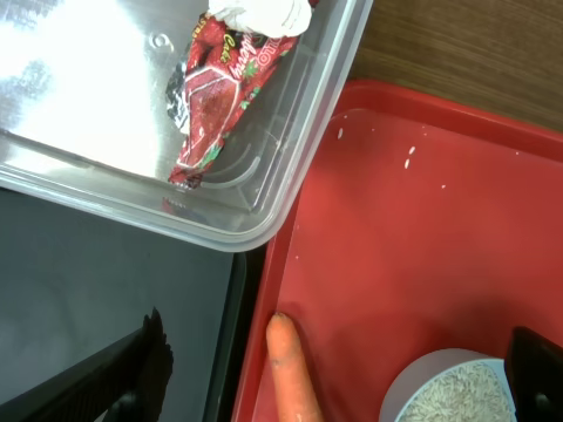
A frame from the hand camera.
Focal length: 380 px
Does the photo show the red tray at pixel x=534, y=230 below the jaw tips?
No.
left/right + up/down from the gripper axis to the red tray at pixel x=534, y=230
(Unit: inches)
Right by 5.6 inches; down by 2.3 inches.
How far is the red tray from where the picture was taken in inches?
Approximately 10.8 inches.
